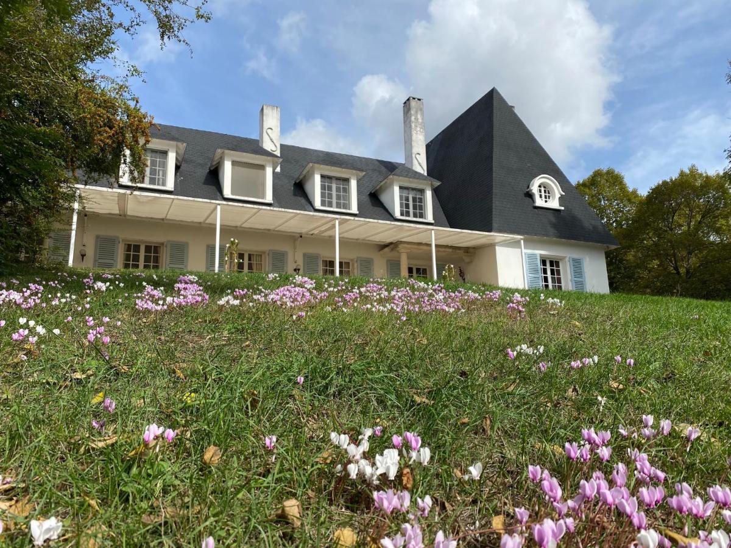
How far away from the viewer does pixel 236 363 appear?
2.75 meters

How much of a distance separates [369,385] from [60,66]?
870cm

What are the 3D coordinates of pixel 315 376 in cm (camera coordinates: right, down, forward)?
(-30, 62, 259)

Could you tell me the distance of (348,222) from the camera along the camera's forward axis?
1489cm

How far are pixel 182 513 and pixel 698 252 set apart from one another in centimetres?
2676

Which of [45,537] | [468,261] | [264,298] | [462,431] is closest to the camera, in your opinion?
[45,537]

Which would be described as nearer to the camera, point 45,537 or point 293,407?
point 45,537

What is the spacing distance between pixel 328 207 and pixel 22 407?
14266 mm

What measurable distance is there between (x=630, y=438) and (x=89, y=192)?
44.3 feet

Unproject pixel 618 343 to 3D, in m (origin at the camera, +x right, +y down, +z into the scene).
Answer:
(2.39, 0.65, 4.05)

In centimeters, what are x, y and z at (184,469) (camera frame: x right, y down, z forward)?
(-73, 79, 173)

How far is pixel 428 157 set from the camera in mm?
23562

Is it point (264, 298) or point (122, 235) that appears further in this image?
point (122, 235)

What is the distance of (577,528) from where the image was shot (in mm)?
1458

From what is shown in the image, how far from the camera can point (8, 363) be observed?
2.68 metres

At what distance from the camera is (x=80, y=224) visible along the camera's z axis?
13.9 metres

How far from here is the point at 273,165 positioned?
15.6 metres

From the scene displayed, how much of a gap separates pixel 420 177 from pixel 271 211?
6.66m

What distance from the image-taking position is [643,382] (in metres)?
3.06

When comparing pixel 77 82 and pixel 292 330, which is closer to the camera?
pixel 292 330

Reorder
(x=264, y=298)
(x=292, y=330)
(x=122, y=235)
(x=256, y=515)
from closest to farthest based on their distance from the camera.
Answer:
1. (x=256, y=515)
2. (x=292, y=330)
3. (x=264, y=298)
4. (x=122, y=235)

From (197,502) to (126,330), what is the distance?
8.00ft

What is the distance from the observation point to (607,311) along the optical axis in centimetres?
626
